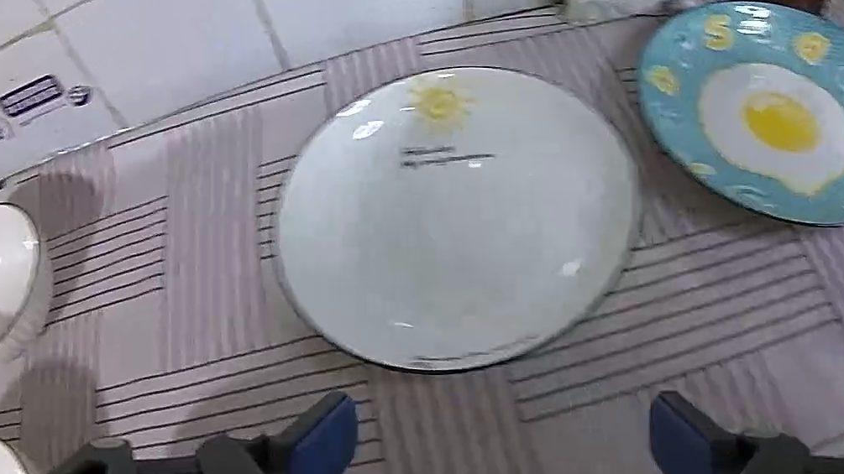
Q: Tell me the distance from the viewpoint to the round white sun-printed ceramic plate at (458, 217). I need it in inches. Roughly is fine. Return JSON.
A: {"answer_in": 14}
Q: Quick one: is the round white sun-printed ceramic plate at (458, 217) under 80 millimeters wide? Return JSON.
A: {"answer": false}
